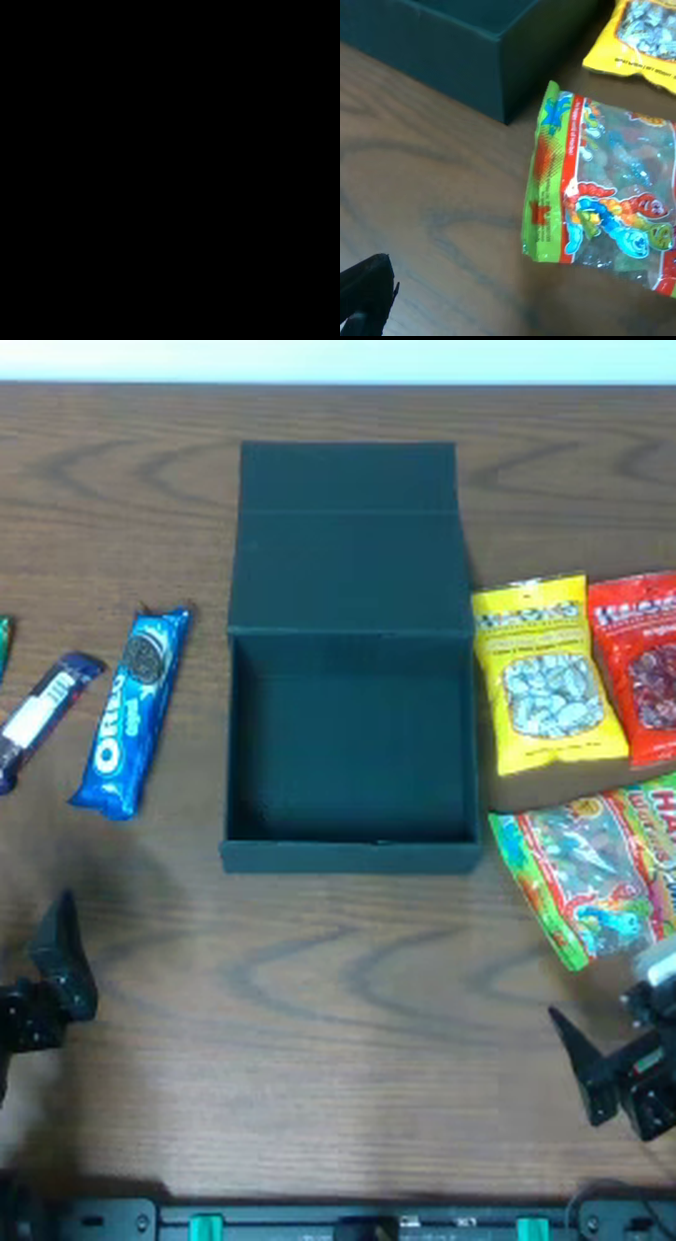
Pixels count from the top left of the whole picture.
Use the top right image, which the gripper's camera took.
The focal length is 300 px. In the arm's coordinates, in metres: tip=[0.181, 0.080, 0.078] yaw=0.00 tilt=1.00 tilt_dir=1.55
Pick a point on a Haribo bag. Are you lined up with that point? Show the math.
Haribo bag: pixel (659, 210)
Spot straight below the gripper: (529, 313)
Offset right in the picture ≈ 0.076 m
Offset up in the picture ≈ 0.053 m
Picture right, in the arm's axes = (cos(yaw), sin(yaw)) = (cos(0.00), sin(0.00)) = (1.000, 0.000)
Picture up, in the arm's axes = (-sin(yaw), cos(yaw)) = (0.000, 1.000)
Move = offset right × picture right + offset up × picture up = 0.076 × (1.000, 0.000) + 0.053 × (0.000, 1.000) = (0.076, 0.053) m
Target = tip + move = (0.181, 0.080) + (0.076, 0.053) = (0.257, 0.133) m
Distance to move = √(0.076² + 0.053²) = 0.093 m
Lined up (within 0.02 m)? 0.093 ≥ 0.02, so no
